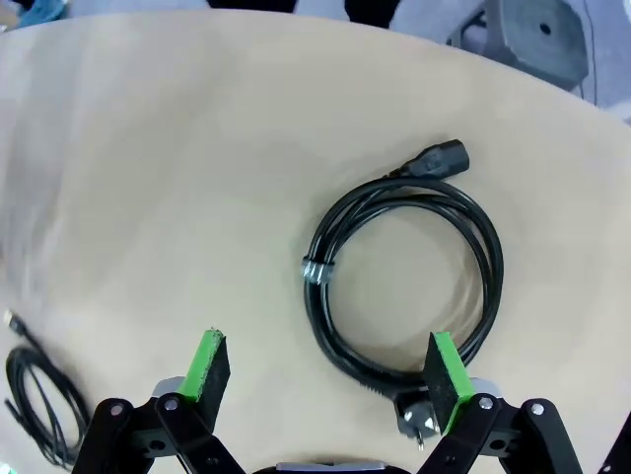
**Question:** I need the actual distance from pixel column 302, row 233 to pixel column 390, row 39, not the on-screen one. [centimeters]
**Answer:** It comes to 15.9 centimeters.

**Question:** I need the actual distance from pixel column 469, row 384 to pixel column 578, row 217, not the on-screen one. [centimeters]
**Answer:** It comes to 21.5 centimeters.

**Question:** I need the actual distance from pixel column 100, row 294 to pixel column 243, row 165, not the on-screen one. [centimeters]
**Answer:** It comes to 16.7 centimeters.

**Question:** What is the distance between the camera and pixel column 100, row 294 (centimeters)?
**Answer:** The depth is 26.5 centimeters.

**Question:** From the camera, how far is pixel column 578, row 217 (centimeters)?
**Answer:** It's roughly 22.8 centimeters from the lens.

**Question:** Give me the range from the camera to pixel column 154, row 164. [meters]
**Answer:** Estimated at 0.253 meters.

